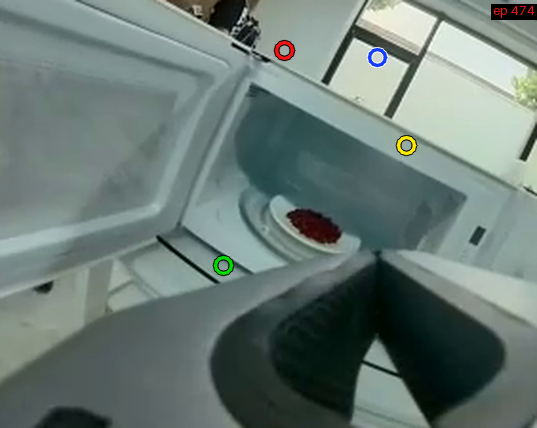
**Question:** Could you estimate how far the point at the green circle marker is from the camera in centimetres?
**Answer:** approx. 37.6 centimetres

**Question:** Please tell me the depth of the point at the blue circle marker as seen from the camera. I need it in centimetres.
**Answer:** approx. 244.7 centimetres

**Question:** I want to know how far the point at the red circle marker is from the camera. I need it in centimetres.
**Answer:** approx. 262.1 centimetres

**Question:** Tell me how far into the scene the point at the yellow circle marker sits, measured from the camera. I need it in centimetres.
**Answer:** approx. 25.3 centimetres

